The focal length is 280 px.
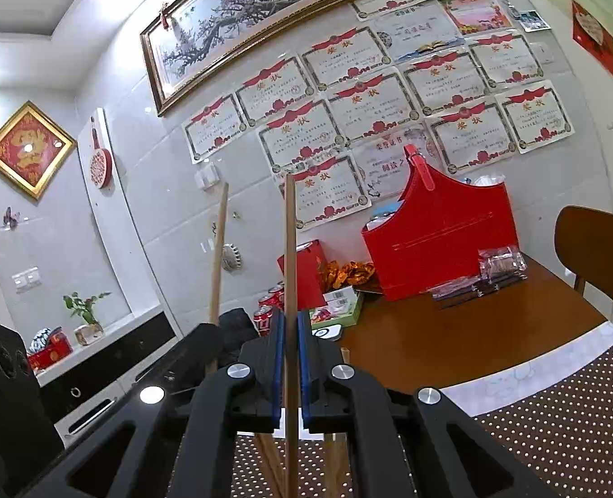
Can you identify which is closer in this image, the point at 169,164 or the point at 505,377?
the point at 505,377

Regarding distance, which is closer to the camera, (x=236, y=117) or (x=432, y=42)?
(x=432, y=42)

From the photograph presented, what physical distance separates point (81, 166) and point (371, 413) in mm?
1907

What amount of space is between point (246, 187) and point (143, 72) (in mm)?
870

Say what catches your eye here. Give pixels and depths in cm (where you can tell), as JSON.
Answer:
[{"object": "wooden chair", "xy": [602, 249]}, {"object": "brown dotted mat", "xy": [561, 421]}, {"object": "wooden table", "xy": [448, 335], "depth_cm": 45.7}]

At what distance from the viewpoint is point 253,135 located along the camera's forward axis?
3.021 ft

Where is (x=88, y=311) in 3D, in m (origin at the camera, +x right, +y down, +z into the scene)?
(-1.021, 0.300, 0.990)

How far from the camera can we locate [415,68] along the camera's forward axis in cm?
69.5

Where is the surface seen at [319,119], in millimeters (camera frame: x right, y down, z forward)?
(45, -419, 838)

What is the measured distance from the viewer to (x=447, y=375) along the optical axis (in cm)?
35.9

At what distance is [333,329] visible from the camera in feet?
2.154

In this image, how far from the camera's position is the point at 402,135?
2.534 feet

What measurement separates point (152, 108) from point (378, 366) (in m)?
1.324

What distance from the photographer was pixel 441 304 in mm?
579

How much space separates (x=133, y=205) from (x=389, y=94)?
1249mm

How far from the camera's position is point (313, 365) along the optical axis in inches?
3.35

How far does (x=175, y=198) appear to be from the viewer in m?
1.099

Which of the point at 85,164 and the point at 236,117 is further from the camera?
the point at 85,164
